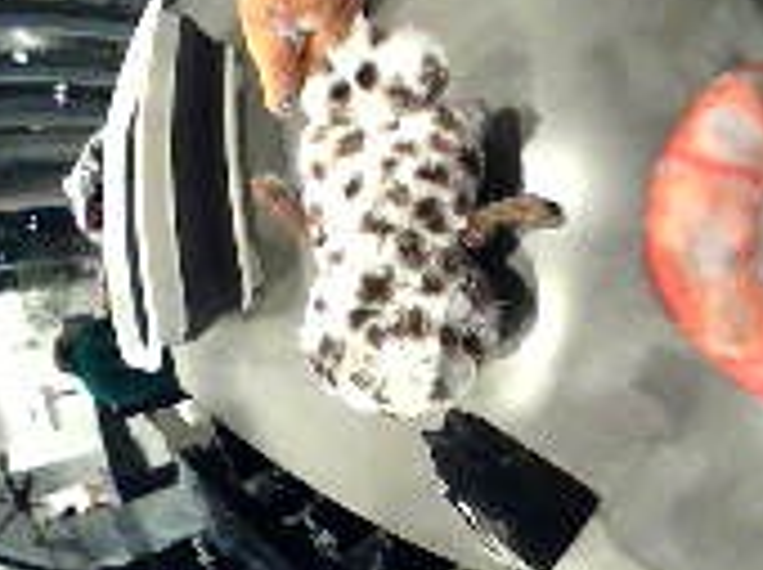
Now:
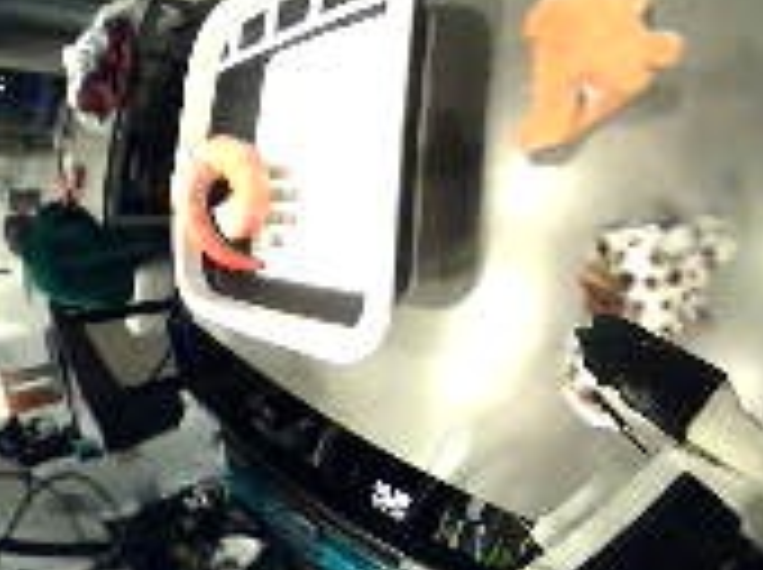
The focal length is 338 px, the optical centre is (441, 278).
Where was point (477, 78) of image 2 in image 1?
hidden
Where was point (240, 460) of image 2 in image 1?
[215, 507]
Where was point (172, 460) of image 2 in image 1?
[161, 512]
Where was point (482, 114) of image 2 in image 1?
hidden
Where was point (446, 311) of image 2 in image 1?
[294, 312]
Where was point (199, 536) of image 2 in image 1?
out of view
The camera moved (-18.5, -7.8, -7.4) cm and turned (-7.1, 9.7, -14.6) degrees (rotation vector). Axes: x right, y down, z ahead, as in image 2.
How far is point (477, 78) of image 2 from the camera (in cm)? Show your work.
Same point in image 1: hidden, so can't triangulate
Estimated depth ≈ 30.2 cm
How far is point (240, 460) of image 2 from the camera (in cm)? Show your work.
Same point in image 1: (215, 507)
Lens distortion: too large to triangulate
Estimated depth ≈ 44.2 cm
